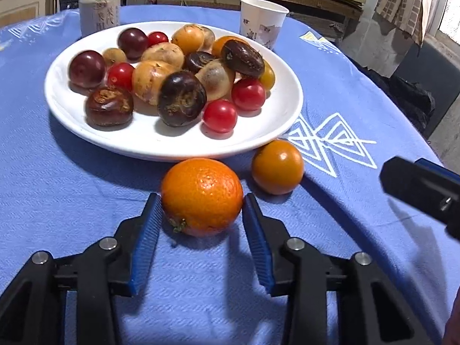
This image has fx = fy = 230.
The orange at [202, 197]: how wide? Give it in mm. The orange at [202, 197]: about 43 millimeters.
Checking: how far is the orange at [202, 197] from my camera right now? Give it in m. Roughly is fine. Depth: 0.11 meters.
